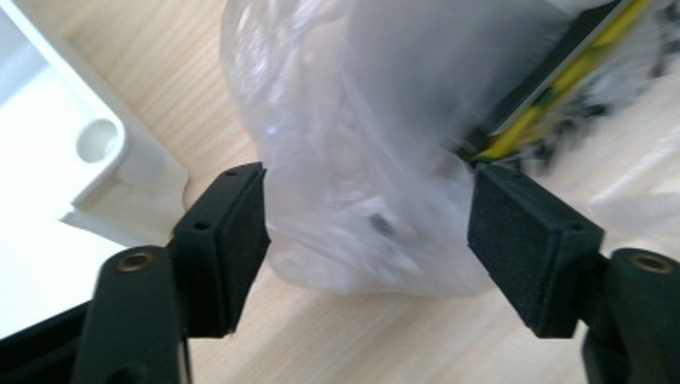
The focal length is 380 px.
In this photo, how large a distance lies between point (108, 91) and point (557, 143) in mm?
227

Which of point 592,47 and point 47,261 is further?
point 47,261

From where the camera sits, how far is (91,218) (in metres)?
0.13

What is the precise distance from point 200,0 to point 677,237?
0.28 meters

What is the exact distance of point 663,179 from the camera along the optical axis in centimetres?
16.5

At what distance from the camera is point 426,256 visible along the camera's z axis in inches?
6.69

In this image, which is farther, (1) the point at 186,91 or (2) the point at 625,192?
(1) the point at 186,91

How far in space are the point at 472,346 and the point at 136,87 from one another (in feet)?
0.75

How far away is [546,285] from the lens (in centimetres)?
7.5

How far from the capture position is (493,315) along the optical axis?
0.16 metres

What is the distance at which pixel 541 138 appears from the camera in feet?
0.56

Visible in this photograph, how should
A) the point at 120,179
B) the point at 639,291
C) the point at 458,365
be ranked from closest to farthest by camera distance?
the point at 639,291 → the point at 120,179 → the point at 458,365

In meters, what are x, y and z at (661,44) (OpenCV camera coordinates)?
(0.151, -0.069, 0.174)

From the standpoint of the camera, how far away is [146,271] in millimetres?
67

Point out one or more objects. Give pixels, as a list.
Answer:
- bag (366, 183)

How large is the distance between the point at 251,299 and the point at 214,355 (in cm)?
3.1

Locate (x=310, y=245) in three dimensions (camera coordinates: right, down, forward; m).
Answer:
(-0.014, 0.025, 0.178)

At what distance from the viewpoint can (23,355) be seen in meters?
0.06
